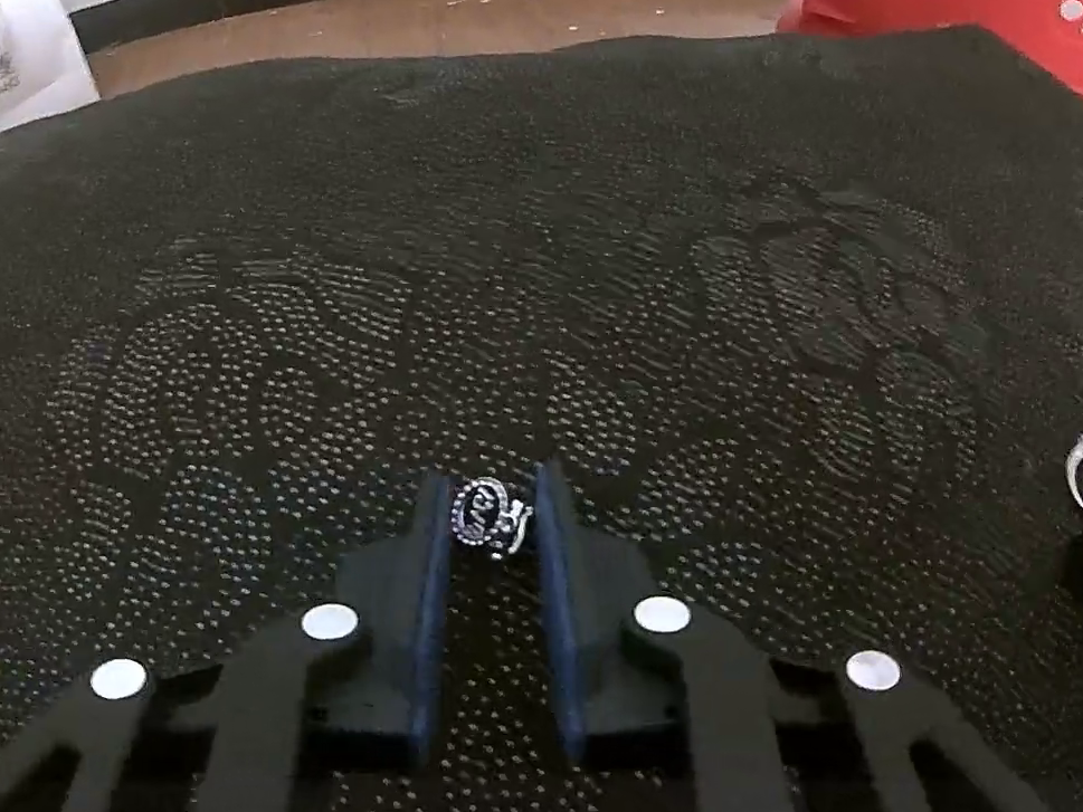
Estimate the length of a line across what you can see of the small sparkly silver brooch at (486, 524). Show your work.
Real size ≈ 1.3 cm
Edges: (476, 548), (504, 486)
Size in pixels = √((504 − 476)² + (548 − 486)²) = 68 px
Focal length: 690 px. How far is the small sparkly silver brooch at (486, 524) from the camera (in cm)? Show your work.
Depth = focal length × real size / size in pixels = 690 × 1.3 / 68 = 13.2 cm
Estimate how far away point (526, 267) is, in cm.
16.9
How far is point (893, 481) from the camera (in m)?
0.13
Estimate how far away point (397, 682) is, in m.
0.07
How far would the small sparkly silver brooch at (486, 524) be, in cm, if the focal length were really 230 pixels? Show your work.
Depth = focal length × real size / size in pixels = 230 × 1.3 / 68 = 4.4 cm
